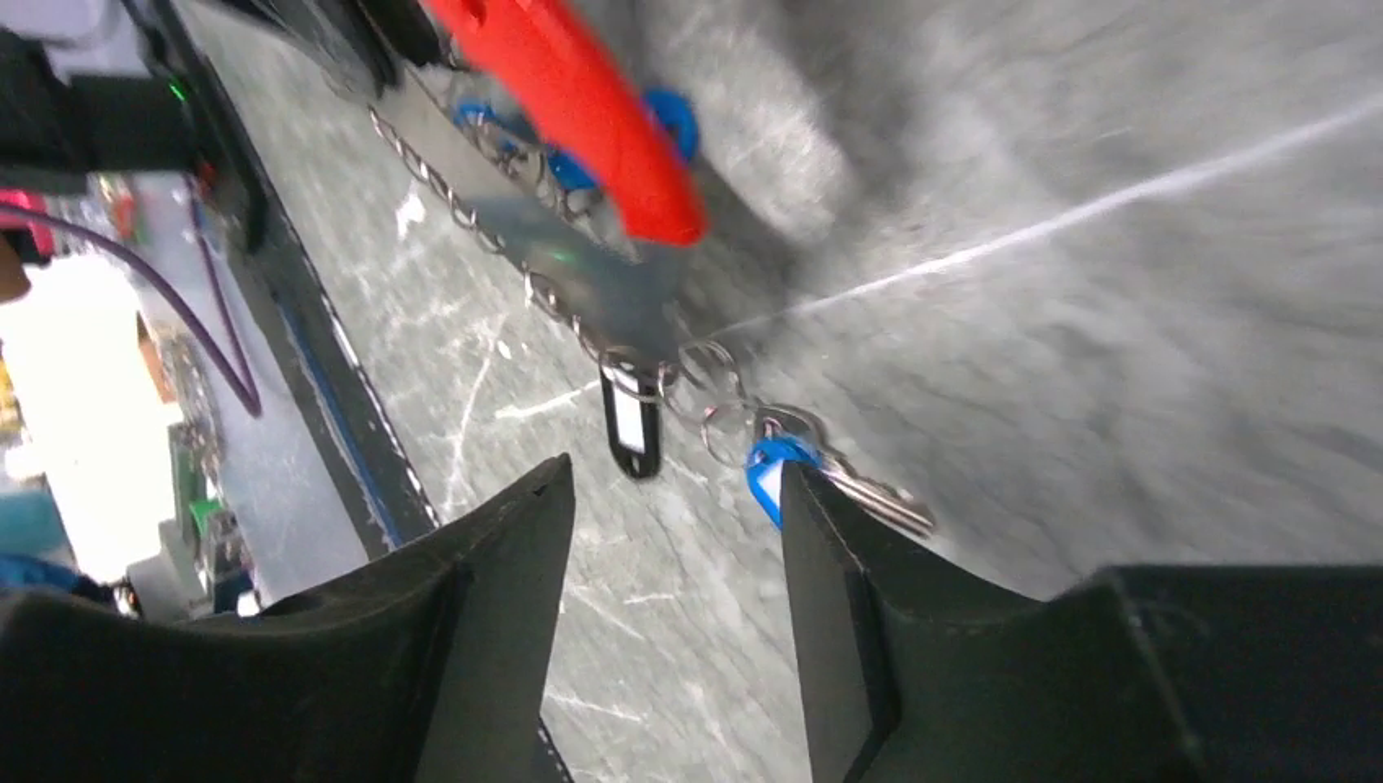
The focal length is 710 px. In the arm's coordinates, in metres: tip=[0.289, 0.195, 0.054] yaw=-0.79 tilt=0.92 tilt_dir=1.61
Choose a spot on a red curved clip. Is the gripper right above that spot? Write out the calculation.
Red curved clip: at (525, 39)
Going straight down, the gripper lands at: (805, 424)
Offset right in the image: about -0.024 m
Offset up in the image: about 0.085 m
Image right, in the arm's axes = (cos(yaw), sin(yaw)) = (cos(-0.79), sin(-0.79)) = (0.704, -0.710)
Image up, in the arm's axes = (-sin(yaw), cos(yaw)) = (0.710, 0.704)
Move = offset right * image right + offset up * image up = -0.024 * (0.704, -0.710) + 0.085 * (0.710, 0.704) = (0.043, 0.077) m
Target = tip + move = (0.289, 0.195) + (0.043, 0.077) = (0.332, 0.272) m
Distance to move = sqrt(0.043^2 + 0.077^2) = 0.088 m
Lined up (within 0.02 m)? 0.088 >= 0.02, so no
